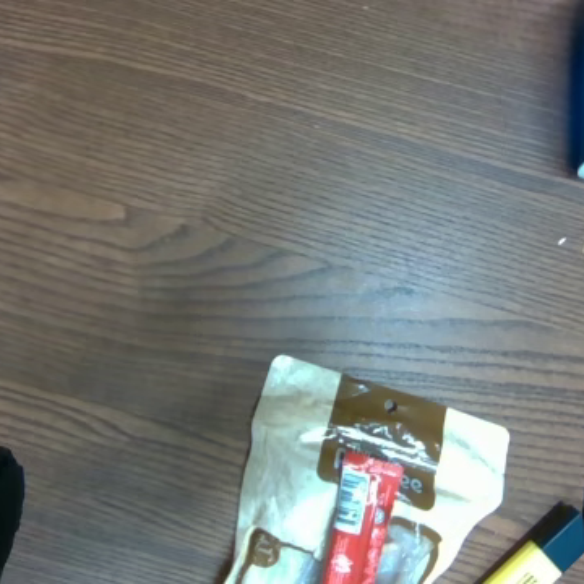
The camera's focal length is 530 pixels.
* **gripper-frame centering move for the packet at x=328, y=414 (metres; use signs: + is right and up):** 0.019, -0.132
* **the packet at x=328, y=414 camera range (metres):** 0.316
